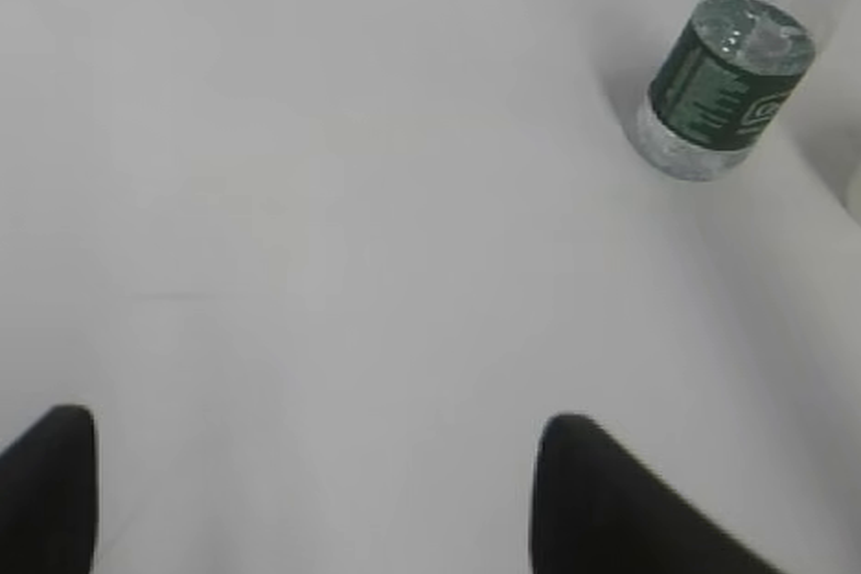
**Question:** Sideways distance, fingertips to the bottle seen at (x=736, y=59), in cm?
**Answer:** 18.7 centimetres to the right

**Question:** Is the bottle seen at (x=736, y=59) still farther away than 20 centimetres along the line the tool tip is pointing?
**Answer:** yes

